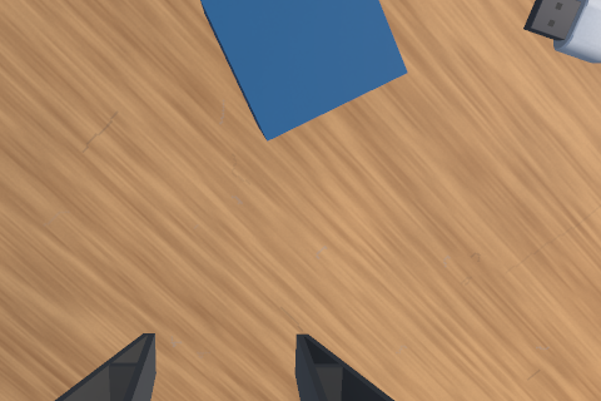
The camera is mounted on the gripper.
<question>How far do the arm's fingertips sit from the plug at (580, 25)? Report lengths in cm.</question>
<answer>roughly 14.8 cm</answer>
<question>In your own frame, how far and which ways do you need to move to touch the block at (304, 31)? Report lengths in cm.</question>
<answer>Roughly 2.0 cm right, 9.3 cm up and 0.6 cm back.</answer>
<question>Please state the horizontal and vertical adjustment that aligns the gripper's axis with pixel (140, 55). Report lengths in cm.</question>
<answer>Move 2.8 cm left and 8.9 cm up.</answer>
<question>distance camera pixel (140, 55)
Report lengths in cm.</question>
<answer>Estimated at 18.2 cm.</answer>
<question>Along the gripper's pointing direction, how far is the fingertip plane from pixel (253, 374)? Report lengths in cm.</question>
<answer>Estimated 3.6 cm.</answer>
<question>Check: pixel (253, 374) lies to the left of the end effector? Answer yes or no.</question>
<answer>no</answer>
